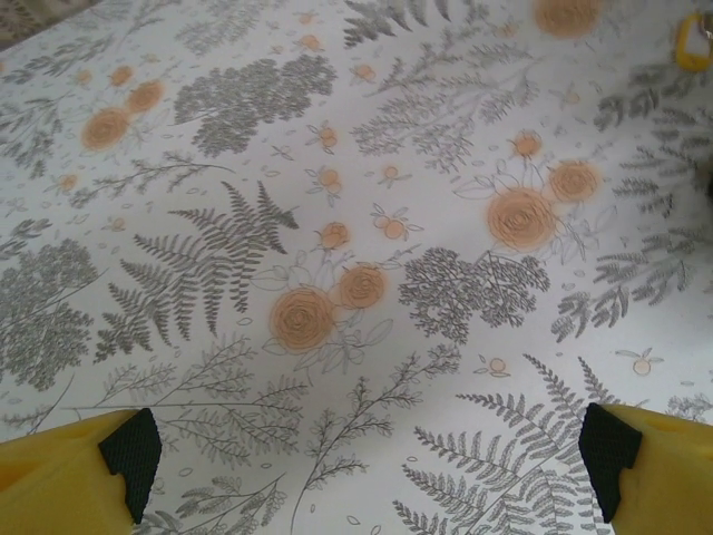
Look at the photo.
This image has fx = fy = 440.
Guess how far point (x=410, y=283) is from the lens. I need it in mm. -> Roughly 263 mm.
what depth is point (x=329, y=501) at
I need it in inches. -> Roughly 8.9 in.
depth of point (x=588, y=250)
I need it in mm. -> Roughly 253 mm.
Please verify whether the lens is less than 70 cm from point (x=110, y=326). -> Yes.
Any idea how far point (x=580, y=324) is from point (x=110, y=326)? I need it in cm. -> Roughly 29.0 cm.
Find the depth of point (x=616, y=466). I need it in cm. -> Roughly 8.2 cm.
